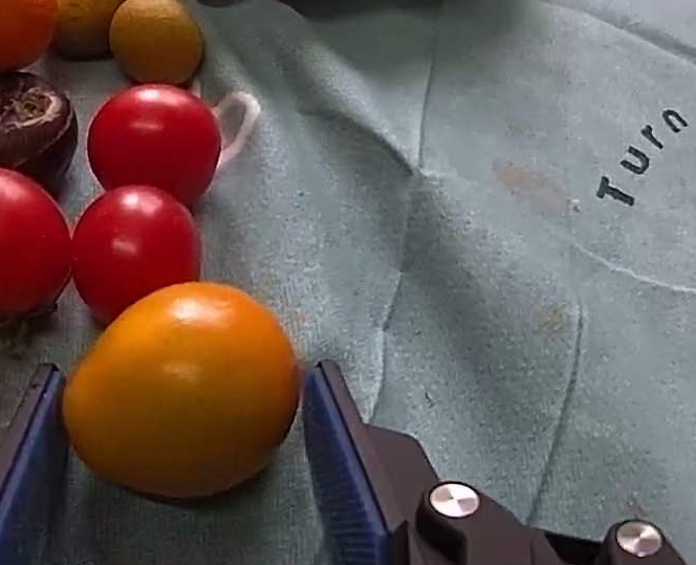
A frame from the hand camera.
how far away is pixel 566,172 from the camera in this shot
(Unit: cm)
18.1 cm
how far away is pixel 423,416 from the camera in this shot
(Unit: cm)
13.3 cm
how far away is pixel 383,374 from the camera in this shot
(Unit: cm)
13.6 cm
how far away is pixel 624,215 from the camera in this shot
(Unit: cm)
17.5 cm
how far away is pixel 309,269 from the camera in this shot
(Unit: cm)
14.4 cm
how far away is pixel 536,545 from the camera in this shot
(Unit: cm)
7.9 cm
